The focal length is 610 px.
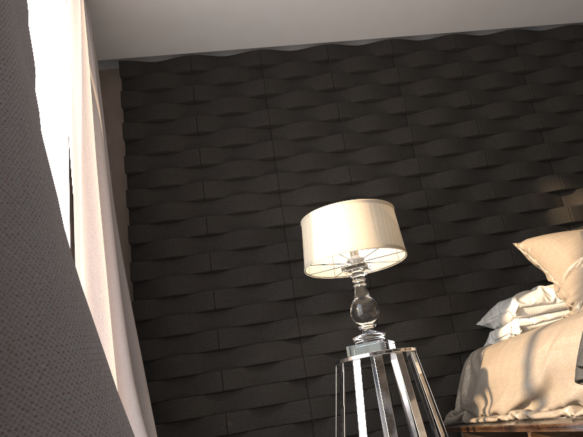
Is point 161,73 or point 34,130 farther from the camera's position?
point 161,73

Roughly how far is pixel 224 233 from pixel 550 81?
2170mm

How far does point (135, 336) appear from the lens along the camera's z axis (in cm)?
277

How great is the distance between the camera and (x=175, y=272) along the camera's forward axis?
3180mm

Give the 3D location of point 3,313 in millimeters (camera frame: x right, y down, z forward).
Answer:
(-165, 54, 367)

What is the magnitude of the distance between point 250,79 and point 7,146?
10.6ft

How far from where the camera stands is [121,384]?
2.32 metres

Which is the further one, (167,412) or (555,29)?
(555,29)

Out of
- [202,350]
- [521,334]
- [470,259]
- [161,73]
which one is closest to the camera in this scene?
[521,334]

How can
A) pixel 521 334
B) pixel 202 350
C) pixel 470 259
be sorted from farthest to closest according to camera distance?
pixel 470 259, pixel 202 350, pixel 521 334

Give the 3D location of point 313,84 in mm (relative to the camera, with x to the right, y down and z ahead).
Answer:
(134, -785, 3551)

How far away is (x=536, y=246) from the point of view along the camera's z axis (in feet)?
9.03

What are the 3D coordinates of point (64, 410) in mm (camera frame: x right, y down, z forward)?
(-129, 110, 362)

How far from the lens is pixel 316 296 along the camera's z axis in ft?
10.3

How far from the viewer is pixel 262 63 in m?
3.57

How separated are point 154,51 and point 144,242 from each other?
1114 mm

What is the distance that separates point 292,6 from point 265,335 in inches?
68.7

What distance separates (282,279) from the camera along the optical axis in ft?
10.4

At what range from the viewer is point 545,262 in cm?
269

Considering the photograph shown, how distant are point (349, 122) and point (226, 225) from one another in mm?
931

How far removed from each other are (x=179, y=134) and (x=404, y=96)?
4.29 feet

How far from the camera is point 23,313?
0.37 m

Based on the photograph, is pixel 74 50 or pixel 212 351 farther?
pixel 212 351
